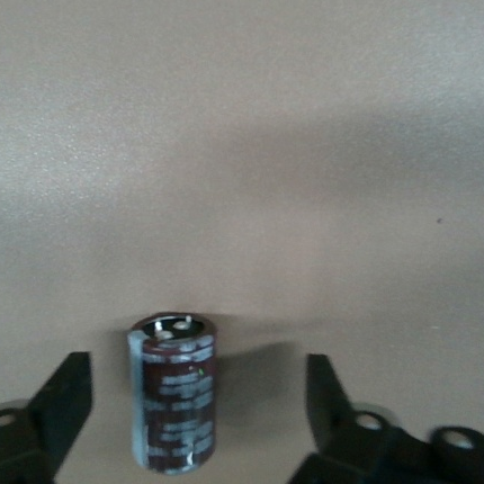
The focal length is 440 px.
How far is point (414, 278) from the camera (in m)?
0.158
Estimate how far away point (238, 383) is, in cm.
16.8
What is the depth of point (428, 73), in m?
0.148
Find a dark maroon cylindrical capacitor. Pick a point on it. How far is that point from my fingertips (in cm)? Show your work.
Where the fingertips would meet: at (197, 383), depth ~ 16.4 cm
Dark maroon cylindrical capacitor: at (173, 408), depth ~ 13.9 cm
Forward = object depth - fingertip depth = 13.9 - 16.4 = -2.5 cm
Right of the fingertips ~ -0.6 cm
Down from the fingertips ~ -0.2 cm
Straight-line distance = sqrt(forward**2 + right**2 + down**2) = sqrt((-2.5)**2 + (-0.6)**2 + (-0.2)**2) = 2.6 cm
